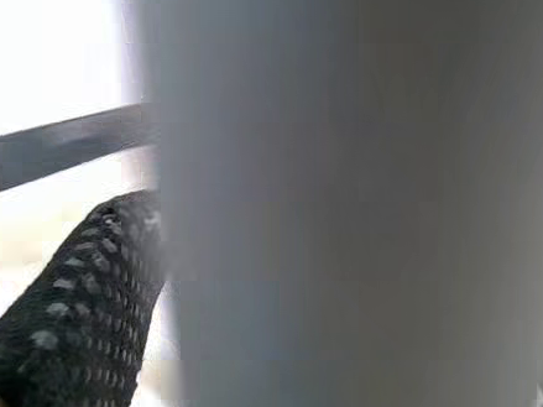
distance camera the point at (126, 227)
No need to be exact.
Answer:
8 centimeters.
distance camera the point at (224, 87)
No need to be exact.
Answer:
5 centimeters.
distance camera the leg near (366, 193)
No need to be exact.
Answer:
5 centimeters.
